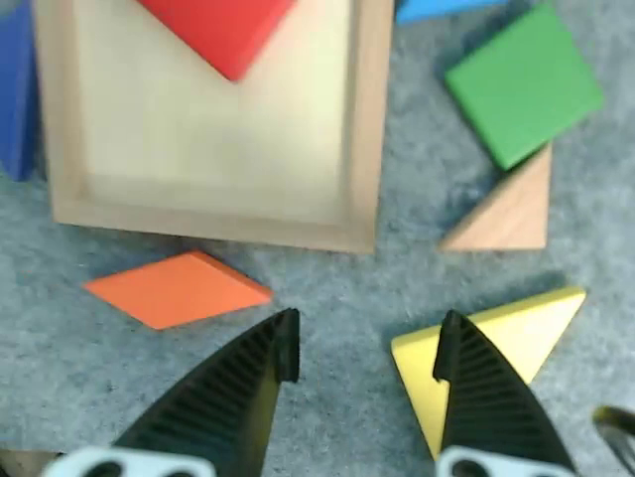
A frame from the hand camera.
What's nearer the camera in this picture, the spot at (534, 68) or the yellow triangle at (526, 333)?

the spot at (534, 68)

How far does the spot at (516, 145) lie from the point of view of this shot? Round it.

14 cm

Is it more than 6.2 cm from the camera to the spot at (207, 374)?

yes

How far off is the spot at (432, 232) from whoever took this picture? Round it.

16 cm

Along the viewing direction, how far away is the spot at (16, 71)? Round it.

16 cm

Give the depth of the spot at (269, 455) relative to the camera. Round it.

19 cm

